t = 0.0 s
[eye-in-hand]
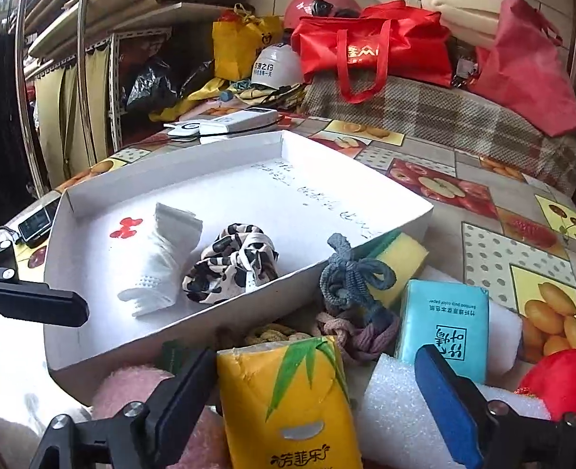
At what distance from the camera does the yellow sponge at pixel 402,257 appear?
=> 172 millimeters
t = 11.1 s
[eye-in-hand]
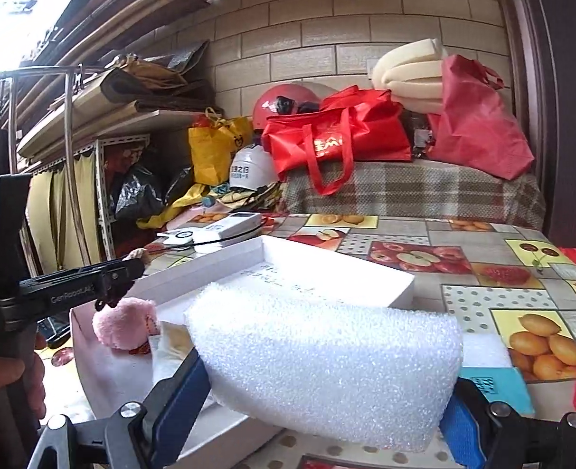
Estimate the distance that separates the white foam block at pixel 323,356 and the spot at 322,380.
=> 8 millimeters
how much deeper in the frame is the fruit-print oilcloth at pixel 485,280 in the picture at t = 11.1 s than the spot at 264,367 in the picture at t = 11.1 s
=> 239 millimeters
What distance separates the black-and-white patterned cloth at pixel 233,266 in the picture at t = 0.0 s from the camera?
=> 172 millimeters
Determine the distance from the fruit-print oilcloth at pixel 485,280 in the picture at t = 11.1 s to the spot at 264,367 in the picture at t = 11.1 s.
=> 361 millimeters
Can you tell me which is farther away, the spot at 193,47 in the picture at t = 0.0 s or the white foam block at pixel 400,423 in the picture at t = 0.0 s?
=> the spot at 193,47 in the picture at t = 0.0 s
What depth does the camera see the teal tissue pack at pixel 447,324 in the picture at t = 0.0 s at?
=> 127 millimeters
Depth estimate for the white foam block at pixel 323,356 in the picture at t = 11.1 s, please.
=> 76 millimeters
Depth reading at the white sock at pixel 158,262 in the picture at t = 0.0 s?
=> 177 millimeters
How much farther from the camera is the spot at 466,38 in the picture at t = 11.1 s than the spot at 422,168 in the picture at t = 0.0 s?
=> 347 millimeters
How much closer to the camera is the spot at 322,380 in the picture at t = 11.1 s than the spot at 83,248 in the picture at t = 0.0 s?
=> 157 millimeters
